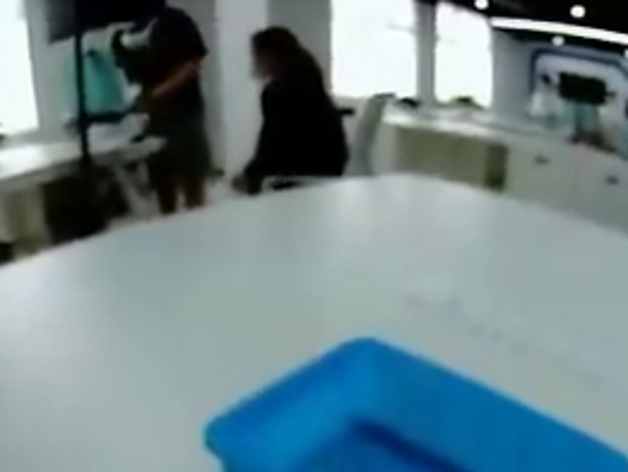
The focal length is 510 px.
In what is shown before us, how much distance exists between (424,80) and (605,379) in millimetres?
5953

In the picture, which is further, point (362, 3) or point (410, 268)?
point (362, 3)

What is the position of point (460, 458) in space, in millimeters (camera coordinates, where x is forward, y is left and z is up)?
(250, -82, -116)

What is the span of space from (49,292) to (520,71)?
647.3cm

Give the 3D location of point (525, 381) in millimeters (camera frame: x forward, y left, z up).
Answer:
(349, -161, -99)

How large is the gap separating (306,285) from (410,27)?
579.9 centimetres

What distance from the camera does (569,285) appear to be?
55.1 centimetres

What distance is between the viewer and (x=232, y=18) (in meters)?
3.810

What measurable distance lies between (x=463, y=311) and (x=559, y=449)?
0.816 ft

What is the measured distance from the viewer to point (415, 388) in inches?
10.55

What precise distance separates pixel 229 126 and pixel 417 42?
2821 mm

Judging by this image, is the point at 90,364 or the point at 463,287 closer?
the point at 90,364

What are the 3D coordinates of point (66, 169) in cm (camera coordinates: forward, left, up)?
(185.5, 95.0, 31.7)

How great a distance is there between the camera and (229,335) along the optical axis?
40.6 centimetres

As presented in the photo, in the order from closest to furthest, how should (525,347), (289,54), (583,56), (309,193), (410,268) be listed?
(525,347), (410,268), (309,193), (289,54), (583,56)

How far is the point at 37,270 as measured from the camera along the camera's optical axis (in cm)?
58.1

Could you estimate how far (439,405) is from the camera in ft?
0.849

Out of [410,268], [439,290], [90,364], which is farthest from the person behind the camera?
[410,268]

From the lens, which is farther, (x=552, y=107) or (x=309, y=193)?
(x=552, y=107)

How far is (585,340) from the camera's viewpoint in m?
0.420

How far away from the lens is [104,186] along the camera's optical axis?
84.66 inches

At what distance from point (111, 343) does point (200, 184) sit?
2.351 metres

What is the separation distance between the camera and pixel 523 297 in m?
0.505
